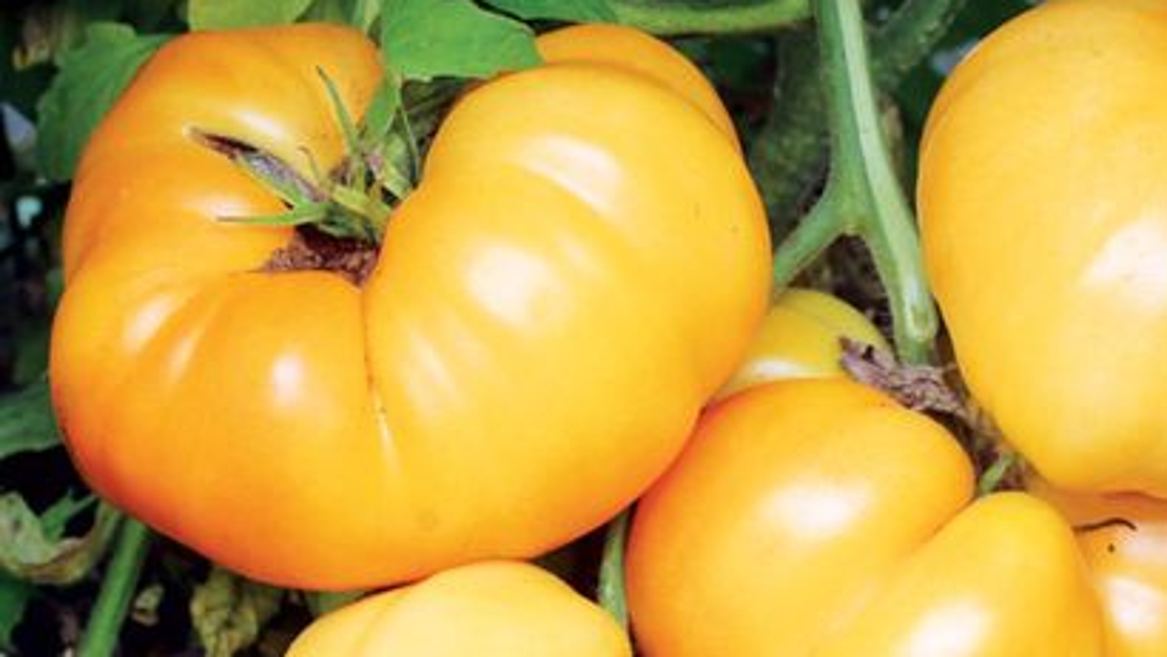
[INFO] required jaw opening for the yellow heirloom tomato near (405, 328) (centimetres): 11.4
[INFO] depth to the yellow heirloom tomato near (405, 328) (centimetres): 50.6
